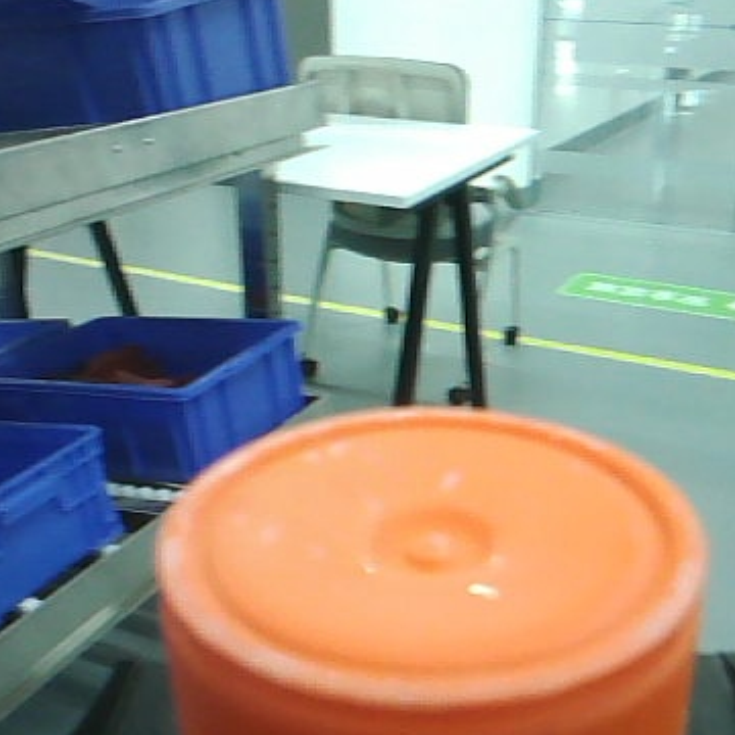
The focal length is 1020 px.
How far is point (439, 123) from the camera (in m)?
2.37
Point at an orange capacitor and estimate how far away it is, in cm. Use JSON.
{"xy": [431, 668], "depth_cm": 7.4}
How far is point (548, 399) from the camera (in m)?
2.72
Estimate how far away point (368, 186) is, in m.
1.77
